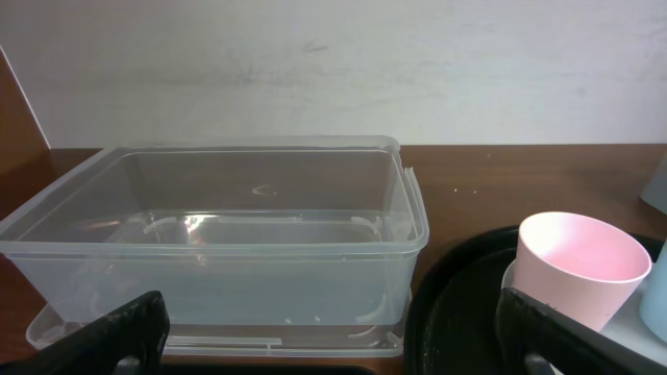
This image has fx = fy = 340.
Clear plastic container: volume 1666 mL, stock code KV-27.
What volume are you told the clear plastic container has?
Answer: The clear plastic container has a volume of 1666 mL.
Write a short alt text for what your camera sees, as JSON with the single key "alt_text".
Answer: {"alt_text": "A clear plastic container on a dark brown wooden surface, with a pink cup on the right and black gripper fingers in the foreground."}
Along the gripper's pointing direction, how far is the fingertip plane from the pink cup at (x=584, y=265)? Roughly is fine.
Answer: 0.14 m or so.
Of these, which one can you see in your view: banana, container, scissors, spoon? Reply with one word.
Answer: container
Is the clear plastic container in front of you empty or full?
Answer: Empty
